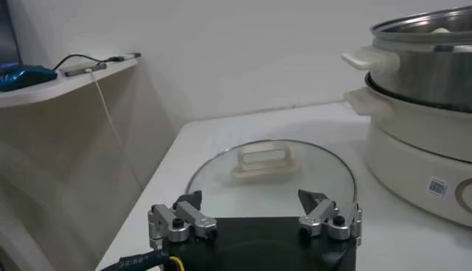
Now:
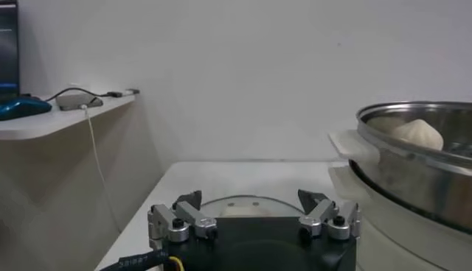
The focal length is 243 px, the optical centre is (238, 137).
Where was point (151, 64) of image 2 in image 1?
[148, 23]
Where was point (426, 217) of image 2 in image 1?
[455, 111]
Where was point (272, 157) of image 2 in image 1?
[283, 105]
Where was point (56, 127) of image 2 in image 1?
[65, 89]
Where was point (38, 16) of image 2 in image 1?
out of view
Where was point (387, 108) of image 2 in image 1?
[404, 23]
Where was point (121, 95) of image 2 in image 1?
[123, 59]
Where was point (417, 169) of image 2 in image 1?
[443, 61]
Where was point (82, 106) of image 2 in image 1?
[86, 70]
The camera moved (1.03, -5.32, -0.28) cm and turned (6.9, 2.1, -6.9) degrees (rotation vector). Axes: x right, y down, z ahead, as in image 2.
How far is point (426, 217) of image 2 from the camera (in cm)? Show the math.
Match in image 1: (455, 111)
Lens distortion: small
Without the rotation = (455, 111) rotated by (-6.9, -2.1, 6.9) degrees = (439, 166)
Shift in y = 166 - 217 = -51 px
Pixels from centre = 166 - 137 = 29 px
Depth = (focal length · move down - pixels from centre · move ahead) / shift = (243 · (-5.32) - 29 · (-0.28)) / (-51) = (-1292.76 - (-8.12)) / (-51) = -1284.64 / (-51) = 25.2 cm
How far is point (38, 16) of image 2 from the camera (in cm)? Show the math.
Match in image 1: out of view, so can't triangulate
Estimated depth ≈ 66.9 cm
